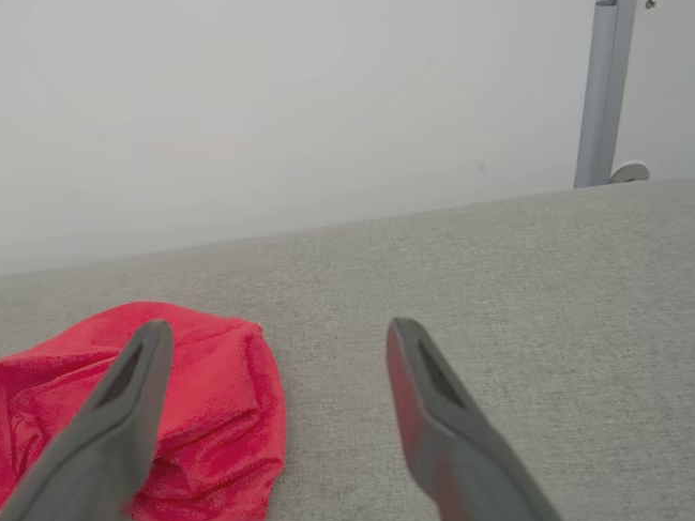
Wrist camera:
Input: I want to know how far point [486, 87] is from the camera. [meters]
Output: It's about 0.573 meters away.
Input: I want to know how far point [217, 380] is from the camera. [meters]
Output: It's about 0.241 meters away.
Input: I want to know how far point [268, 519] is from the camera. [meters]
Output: It's about 0.247 meters away.
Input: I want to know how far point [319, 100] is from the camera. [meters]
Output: It's about 0.561 meters away.
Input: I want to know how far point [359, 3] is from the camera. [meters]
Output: It's about 0.511 meters away.
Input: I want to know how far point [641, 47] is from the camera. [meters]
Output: It's about 0.642 meters away.
